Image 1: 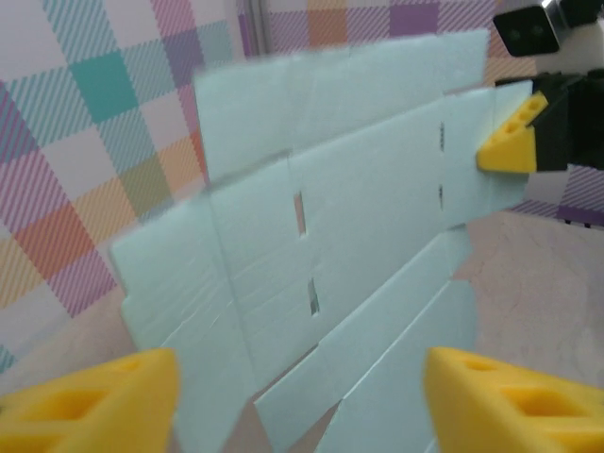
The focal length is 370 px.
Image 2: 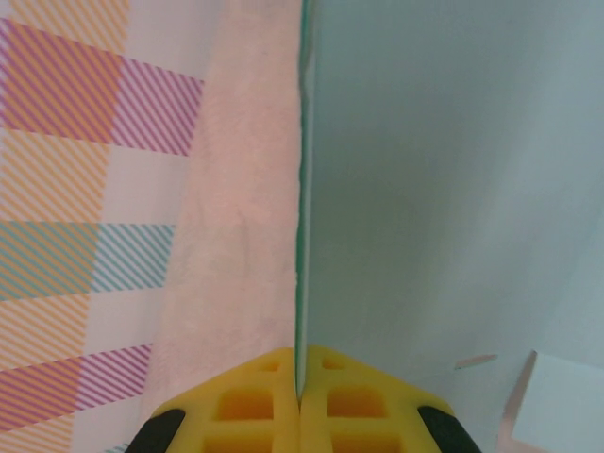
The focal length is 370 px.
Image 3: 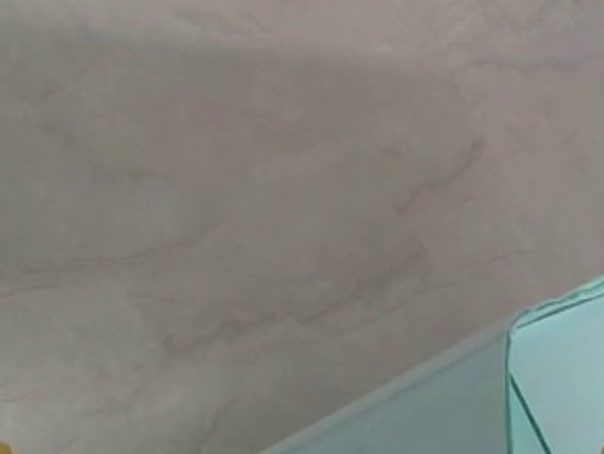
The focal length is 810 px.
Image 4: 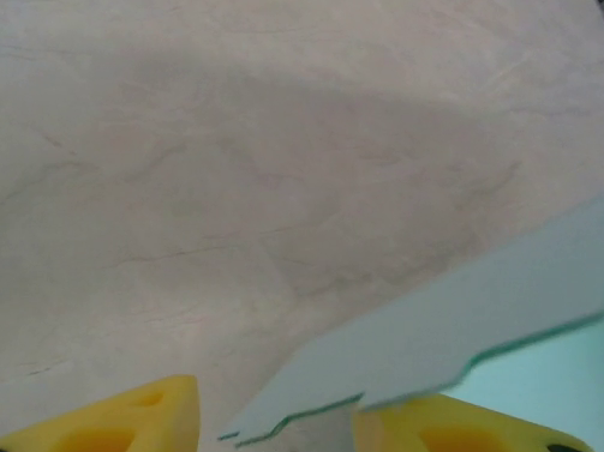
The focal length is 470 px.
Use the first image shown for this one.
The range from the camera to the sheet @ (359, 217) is 19.7 centimetres.
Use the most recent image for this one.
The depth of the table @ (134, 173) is 25.1 centimetres.
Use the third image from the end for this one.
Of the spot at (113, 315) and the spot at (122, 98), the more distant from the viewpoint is the spot at (113, 315).
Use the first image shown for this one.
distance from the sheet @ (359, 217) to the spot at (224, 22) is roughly 71.3 centimetres
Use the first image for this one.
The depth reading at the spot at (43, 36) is 48.4 centimetres.
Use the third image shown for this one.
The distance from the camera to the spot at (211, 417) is 31.6 centimetres.
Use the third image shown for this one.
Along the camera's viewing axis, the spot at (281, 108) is 39.7 centimetres out.
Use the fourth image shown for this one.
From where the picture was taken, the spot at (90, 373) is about 20.7 centimetres away.
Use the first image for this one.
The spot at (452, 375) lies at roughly 7.8 centimetres from the camera.
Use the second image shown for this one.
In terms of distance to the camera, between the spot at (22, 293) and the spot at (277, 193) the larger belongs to the spot at (22, 293).
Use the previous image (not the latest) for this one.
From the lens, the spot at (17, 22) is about 33.4 centimetres away.
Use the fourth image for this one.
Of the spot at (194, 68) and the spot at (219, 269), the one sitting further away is the spot at (194, 68).
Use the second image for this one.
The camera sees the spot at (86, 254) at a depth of 40.5 centimetres.
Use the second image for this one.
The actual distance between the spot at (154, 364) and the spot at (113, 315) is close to 8.5 centimetres.
